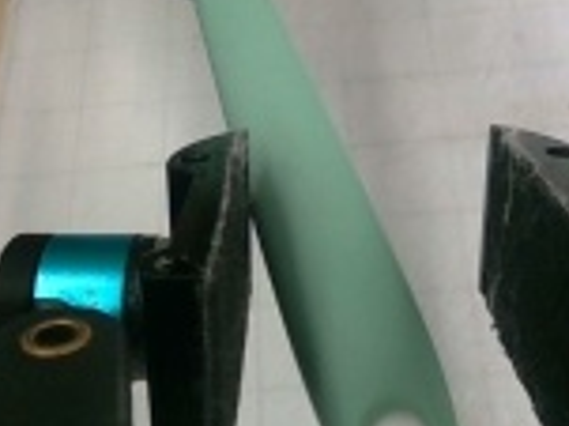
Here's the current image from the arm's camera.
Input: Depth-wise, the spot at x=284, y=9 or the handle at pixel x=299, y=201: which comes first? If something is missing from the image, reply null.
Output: The handle at pixel x=299, y=201.
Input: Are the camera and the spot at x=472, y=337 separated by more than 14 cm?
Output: Yes.
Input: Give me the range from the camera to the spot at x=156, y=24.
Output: 23.1 cm.
